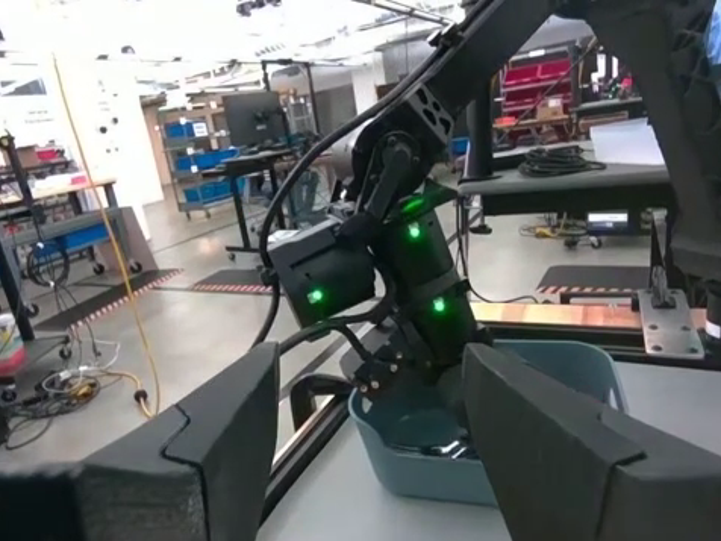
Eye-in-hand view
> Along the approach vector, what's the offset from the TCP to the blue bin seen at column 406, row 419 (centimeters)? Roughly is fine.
Looks like 31 centimeters.
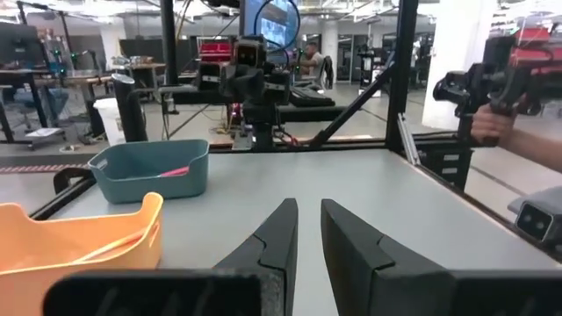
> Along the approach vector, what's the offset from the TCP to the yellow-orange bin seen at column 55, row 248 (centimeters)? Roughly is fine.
Looks like 20 centimeters.
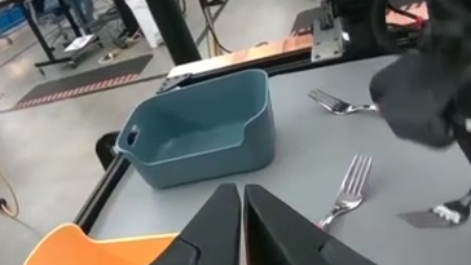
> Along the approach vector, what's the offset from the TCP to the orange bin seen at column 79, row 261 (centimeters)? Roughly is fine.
Looks like 27 centimeters.
